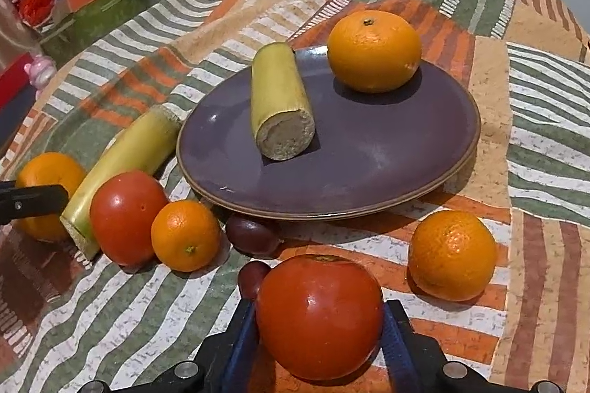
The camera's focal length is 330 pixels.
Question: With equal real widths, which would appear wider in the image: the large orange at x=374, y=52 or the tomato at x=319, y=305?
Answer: The tomato.

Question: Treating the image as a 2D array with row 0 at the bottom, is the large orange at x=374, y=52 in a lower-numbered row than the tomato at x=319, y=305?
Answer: No.

